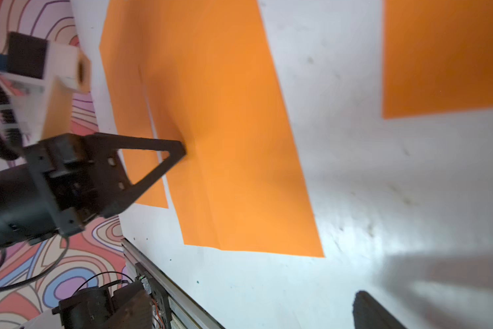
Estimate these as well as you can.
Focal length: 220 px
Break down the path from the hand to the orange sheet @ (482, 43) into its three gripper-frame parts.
Right: 2.8 inches, up: 3.6 inches and forward: 0.7 inches.
